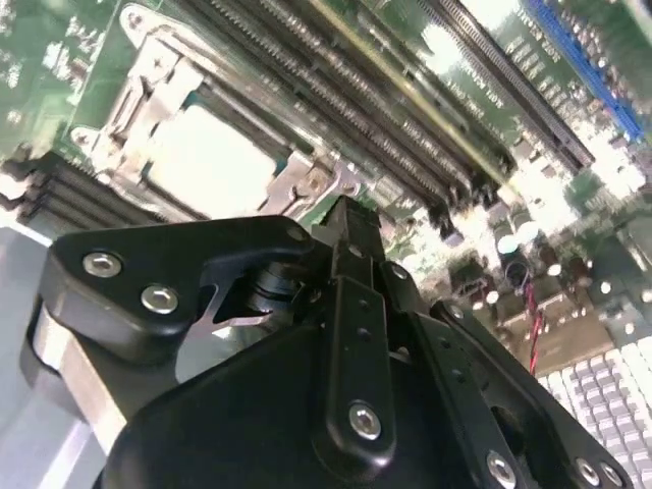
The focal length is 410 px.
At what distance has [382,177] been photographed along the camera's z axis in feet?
0.539

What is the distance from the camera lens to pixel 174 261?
0.083m

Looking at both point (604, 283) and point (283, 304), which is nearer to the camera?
point (283, 304)

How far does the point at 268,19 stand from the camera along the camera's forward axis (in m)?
0.128

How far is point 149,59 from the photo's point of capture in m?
0.136

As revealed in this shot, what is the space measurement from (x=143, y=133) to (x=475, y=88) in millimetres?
123

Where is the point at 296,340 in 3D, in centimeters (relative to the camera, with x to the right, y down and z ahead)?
(-0.6, 2.1, 8.4)

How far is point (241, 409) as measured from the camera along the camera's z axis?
65 millimetres

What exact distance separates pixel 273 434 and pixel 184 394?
15 millimetres

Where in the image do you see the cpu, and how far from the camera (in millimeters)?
(209,164), 158 millimeters

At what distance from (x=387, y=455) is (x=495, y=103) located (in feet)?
0.407

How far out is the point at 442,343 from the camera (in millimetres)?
95

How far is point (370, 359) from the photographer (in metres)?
0.078

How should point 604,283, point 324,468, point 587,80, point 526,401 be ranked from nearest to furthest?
1. point 324,468
2. point 526,401
3. point 587,80
4. point 604,283

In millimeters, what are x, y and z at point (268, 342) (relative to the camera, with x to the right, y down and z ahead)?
(-11, 20, 81)

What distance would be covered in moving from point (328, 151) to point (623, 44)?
9.9 cm

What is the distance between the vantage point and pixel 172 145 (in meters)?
0.155

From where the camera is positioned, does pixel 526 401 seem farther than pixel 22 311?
No
